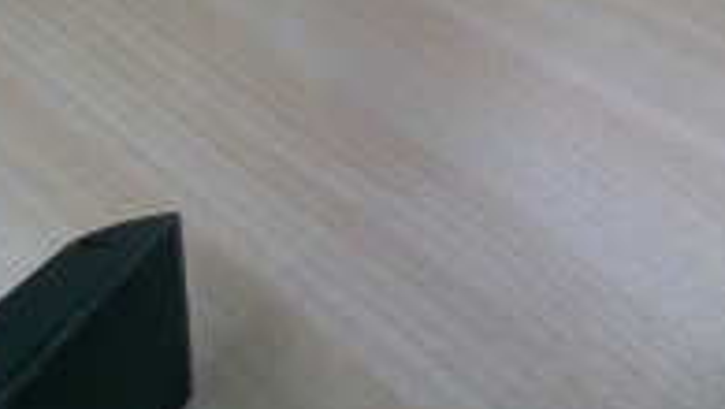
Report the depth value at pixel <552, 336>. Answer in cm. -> 10.1
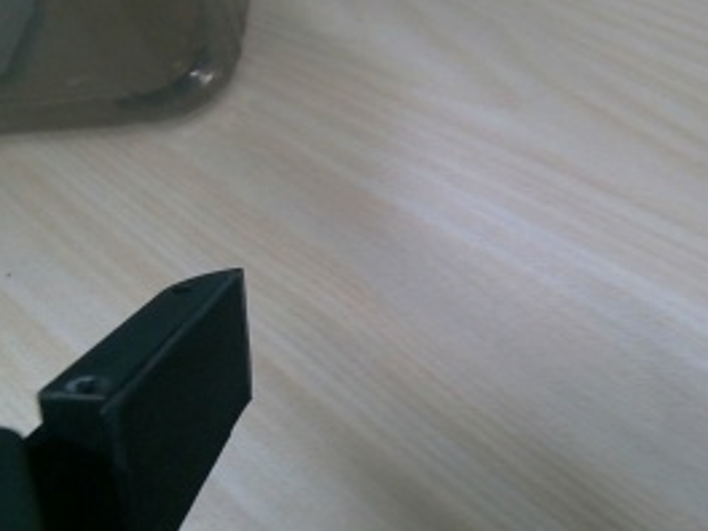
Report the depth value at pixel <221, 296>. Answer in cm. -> 8.2
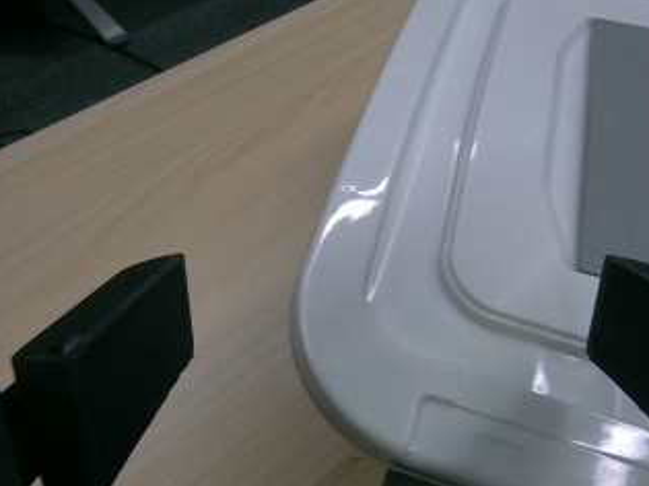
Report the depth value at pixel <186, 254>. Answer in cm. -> 27.9
